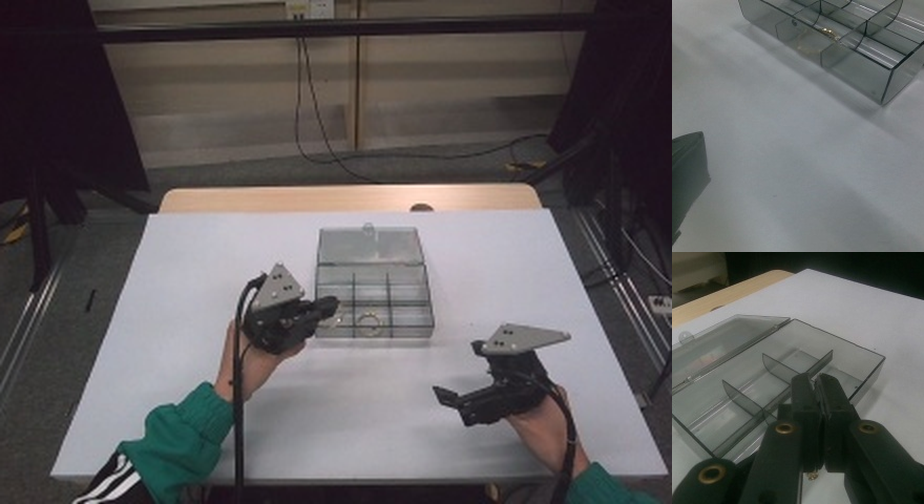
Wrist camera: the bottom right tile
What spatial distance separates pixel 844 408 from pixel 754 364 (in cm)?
21.5

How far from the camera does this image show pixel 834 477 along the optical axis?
7.50 inches

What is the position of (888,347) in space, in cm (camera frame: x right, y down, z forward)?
(12.9, -4.4, 32.9)

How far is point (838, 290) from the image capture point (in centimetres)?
46.5

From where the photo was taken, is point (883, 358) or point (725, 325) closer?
point (883, 358)

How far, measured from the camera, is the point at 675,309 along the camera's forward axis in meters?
0.433

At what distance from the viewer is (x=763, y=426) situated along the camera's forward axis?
8.56 inches

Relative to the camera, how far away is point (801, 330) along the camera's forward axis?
0.292 metres

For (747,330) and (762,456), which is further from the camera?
(747,330)

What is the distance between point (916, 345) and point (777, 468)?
33.5 cm

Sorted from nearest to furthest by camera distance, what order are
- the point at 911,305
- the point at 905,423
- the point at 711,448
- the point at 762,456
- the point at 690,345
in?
the point at 762,456, the point at 711,448, the point at 905,423, the point at 690,345, the point at 911,305

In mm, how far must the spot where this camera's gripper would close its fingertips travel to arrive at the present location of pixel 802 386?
17

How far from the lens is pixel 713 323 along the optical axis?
0.360m

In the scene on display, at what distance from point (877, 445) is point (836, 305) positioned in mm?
384

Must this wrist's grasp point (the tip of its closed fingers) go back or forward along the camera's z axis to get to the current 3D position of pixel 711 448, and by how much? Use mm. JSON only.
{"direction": "forward", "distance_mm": 90}

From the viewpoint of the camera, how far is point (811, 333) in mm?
285

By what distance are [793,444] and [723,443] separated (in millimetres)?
134

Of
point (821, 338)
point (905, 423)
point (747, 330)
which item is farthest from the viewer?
point (747, 330)

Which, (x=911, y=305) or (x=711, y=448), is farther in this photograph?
(x=911, y=305)

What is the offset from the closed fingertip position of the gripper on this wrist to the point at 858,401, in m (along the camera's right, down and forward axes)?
(0.056, 0.017, 0.121)

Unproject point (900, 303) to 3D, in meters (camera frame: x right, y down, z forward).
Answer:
(0.191, -0.140, 0.431)

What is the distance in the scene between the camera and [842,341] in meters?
0.261

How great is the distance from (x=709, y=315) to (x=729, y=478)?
1.219ft

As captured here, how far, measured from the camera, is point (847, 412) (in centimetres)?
7.7

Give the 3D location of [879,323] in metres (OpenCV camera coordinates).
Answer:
(0.132, -0.088, 0.374)

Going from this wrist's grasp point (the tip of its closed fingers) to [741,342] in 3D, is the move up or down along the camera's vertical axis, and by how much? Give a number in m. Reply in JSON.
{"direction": "up", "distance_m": 0.056}

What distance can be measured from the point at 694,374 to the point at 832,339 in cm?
15.4
